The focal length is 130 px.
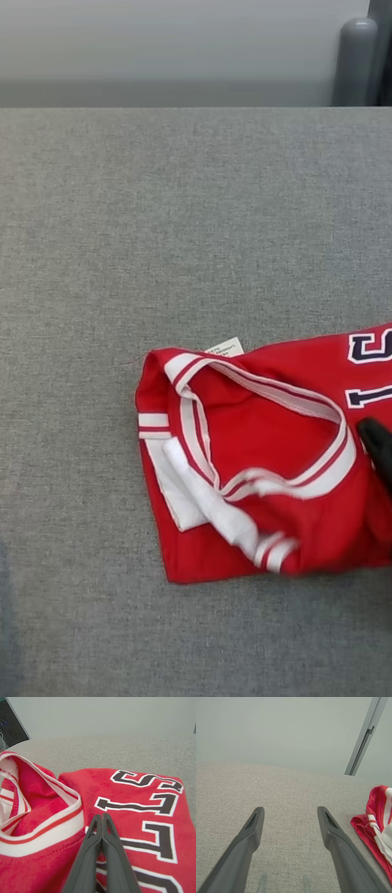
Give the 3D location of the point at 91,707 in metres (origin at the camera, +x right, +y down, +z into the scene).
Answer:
(-0.029, -0.385, 0.581)

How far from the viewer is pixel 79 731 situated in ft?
2.28

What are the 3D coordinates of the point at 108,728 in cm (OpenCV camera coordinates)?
(5.0, -30.7, 61.3)

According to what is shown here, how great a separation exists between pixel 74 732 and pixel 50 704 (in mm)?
169

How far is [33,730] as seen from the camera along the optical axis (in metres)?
0.85

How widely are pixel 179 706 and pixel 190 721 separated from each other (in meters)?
0.07

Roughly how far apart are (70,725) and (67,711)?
0.07 meters

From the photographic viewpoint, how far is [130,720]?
21.47 inches

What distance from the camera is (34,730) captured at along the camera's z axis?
0.86 meters

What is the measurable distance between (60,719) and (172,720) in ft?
1.75

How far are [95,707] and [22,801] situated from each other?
0.57m

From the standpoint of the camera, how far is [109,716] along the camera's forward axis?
1.878 ft

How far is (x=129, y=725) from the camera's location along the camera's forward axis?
0.56 metres

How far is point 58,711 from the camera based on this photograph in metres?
0.67

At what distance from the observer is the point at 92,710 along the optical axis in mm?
589

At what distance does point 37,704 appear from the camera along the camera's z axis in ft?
2.30

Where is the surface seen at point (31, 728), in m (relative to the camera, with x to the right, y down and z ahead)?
(-0.421, -0.424, 0.850)
